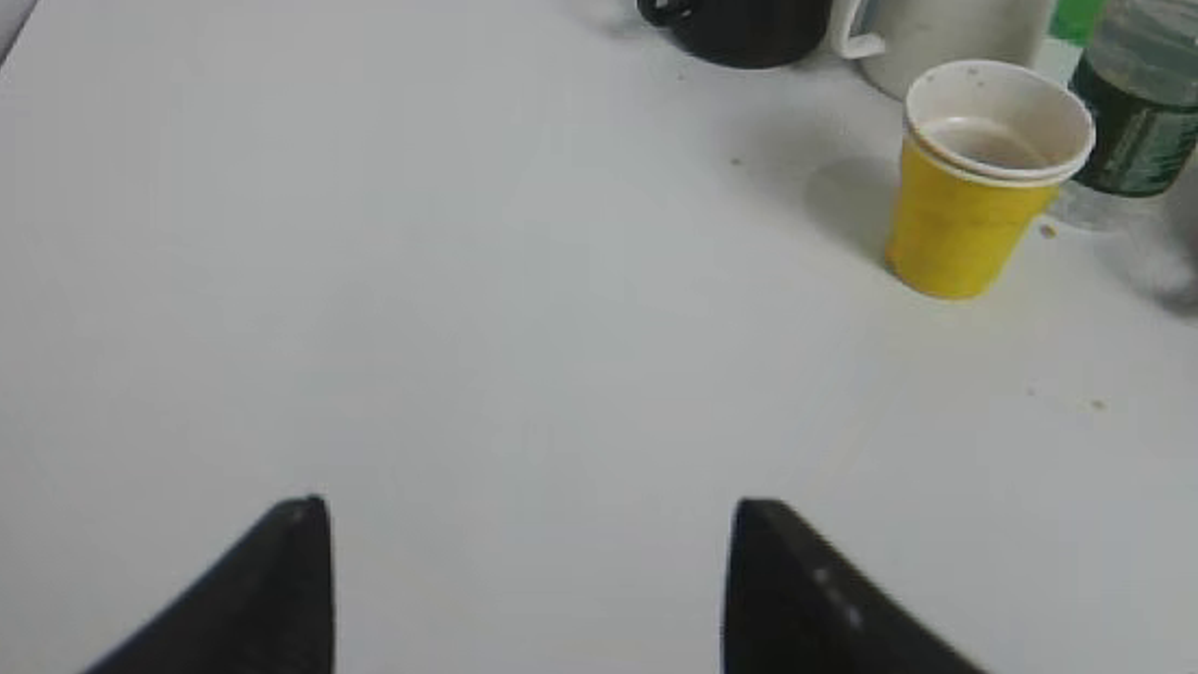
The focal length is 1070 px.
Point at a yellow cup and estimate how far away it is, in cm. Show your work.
Pixel: (996, 135)
Edge pixels: (979, 292), (1005, 63)
Size in the image = √((1005 - 979)² + (292 - 63)²) = 230 px
Actual size ≈ 9.8 cm
Distance = focal length · actual size / size in the image = 1070 · 9.8 / 230 = 45.6 cm
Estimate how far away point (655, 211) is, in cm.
51.2
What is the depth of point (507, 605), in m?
0.375
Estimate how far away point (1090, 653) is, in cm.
36.3
